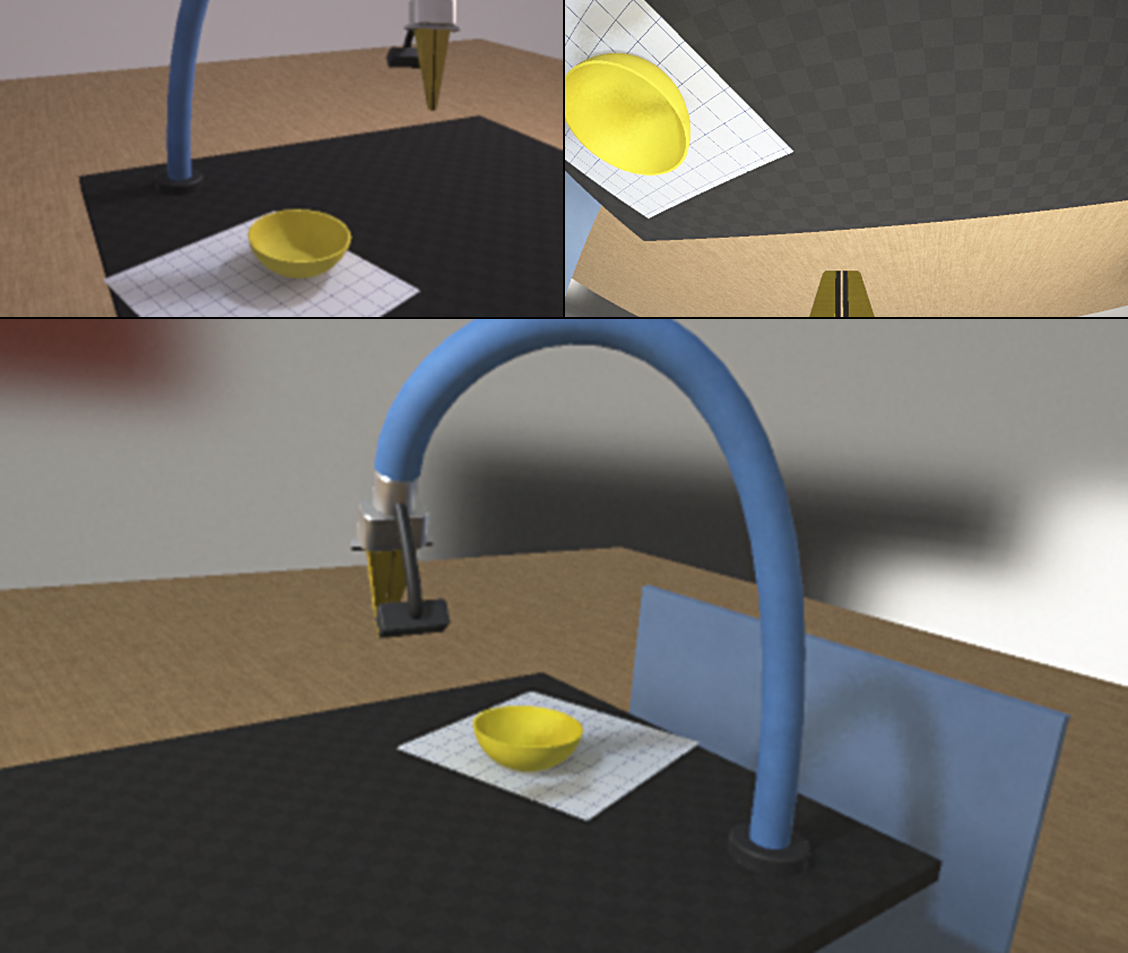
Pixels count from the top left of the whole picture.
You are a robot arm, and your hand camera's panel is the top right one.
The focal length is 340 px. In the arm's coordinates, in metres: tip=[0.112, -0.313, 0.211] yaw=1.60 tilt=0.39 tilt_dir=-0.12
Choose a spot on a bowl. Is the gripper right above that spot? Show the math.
Bowl: at (627, 114)
Going straight down, the gripper lands at: (856, 13)
Error right in the image: about -0.251 m
Error up in the image: about -0.095 m
Image right, in the arm's axes = (cos(yaw), sin(yaw)) = (cos(1.60), sin(1.60)) = (-0.029, 1.000)
Image up, in the arm's axes = (-sin(yaw), cos(yaw)) = (-1.000, -0.029)
Move = error right * image right + error up * image up = -0.251 * (-0.029, 1.000) + (-0.095) * (-1.000, -0.029) = (0.102, -0.248) m
New position = tip + move = (0.112, -0.313) + (0.102, -0.248) = (0.214, -0.561) m
Length of the move = sqrt(0.102^2 + (-0.248)^2) = 0.268 m
Lined up (within 0.02 m)? 0.268 >= 0.02, so no
